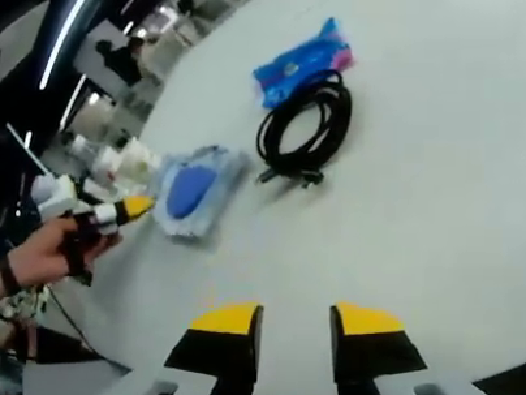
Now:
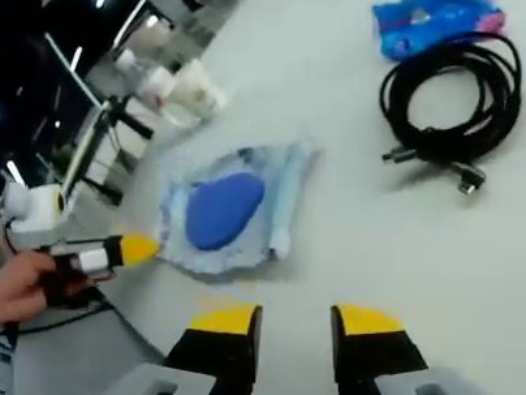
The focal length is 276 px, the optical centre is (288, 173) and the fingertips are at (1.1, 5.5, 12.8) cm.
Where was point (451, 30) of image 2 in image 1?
[307, 74]
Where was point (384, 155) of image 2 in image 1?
[256, 179]
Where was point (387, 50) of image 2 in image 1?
[268, 102]
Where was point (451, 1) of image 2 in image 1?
[315, 48]
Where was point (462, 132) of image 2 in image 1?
[306, 149]
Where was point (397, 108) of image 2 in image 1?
[271, 144]
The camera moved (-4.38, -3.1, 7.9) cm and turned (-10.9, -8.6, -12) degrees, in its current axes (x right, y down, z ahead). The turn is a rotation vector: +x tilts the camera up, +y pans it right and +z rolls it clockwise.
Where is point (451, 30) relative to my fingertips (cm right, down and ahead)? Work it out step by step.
In image 1: (307, 74)
Lens distortion: too large to triangulate
Estimated depth ≈ 18.6 cm
Right of the camera ≈ 14.1 cm
Down from the camera ≈ -12.4 cm
Offset = (right, down, depth) − fingertips = (14.1, -12.4, 18.6) − (1.1, 5.5, 12.8) = (13.0, -17.9, 5.8) cm
Is that point where the fingertips would close? no
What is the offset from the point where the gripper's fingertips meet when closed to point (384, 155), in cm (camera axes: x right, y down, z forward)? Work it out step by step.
In image 1: (256, 179)
Lens distortion: small
Corrected for the turn = (256, 179) rotated by (10.9, 8.6, 12) degrees = (302, 124)
Parallax in x = 302 − 384 = -82 px
Pixels from centre = 302 − 288 = 14 px
Depth = (focal length × move right − pixels from centre × move ahead) / parallax = (276 × (-4.38) − 14 × 7.9) / (-82) = (-1208.88 − 110.6) / (-82) = -1319.48 / (-82) = 16.1 cm
Right of the camera ≈ 5.8 cm
Down from the camera ≈ -1.1 cm
Offset = (right, down, depth) − fingertips = (5.8, -1.1, 16.1) − (1.1, 5.5, 12.8) = (4.7, -6.6, 3.3) cm
Is that point where the fingertips would close? no
